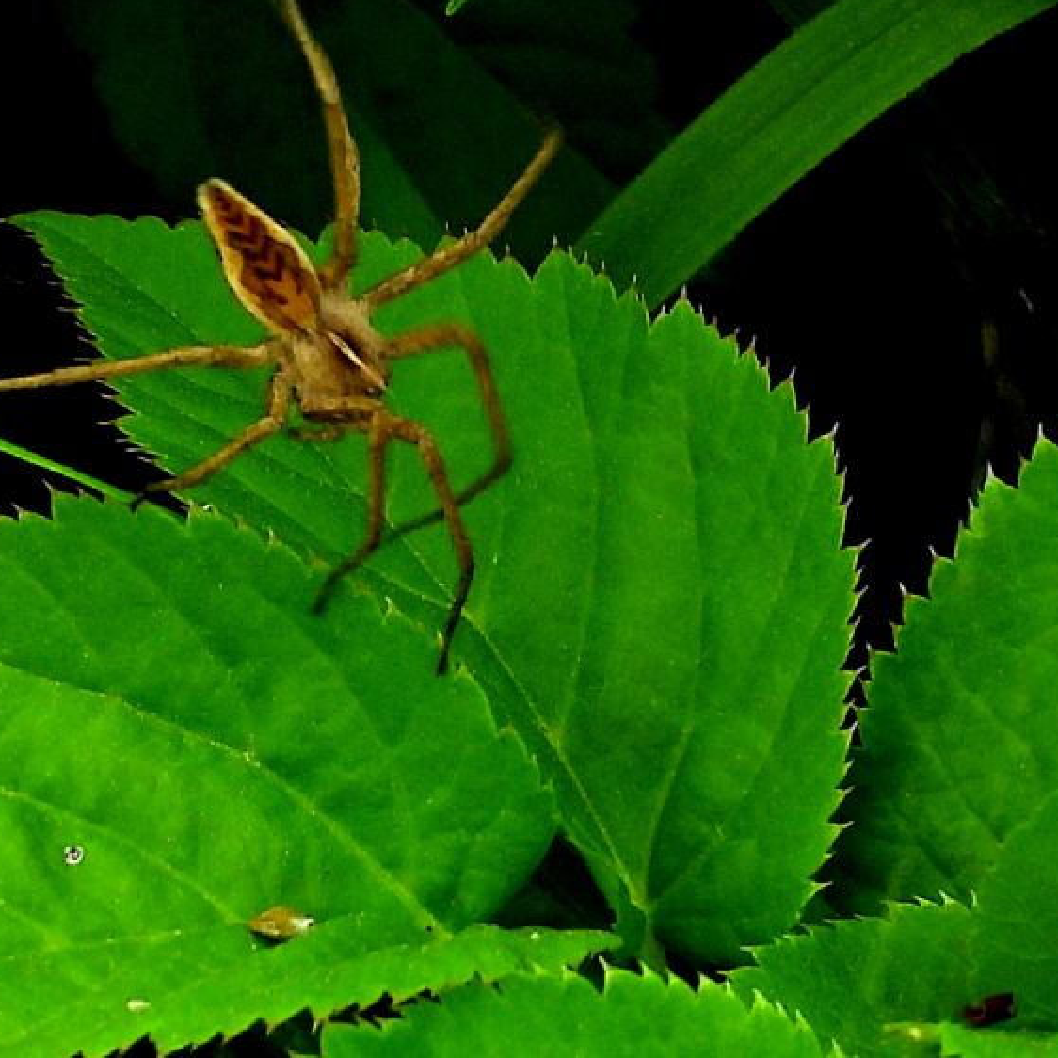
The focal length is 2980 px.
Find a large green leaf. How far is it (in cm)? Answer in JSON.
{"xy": [571, 546], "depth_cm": 13.1}
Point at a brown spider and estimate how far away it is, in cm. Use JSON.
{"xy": [324, 336], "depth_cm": 14.4}
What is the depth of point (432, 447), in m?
0.134
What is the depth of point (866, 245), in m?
0.170
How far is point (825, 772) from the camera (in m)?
0.124
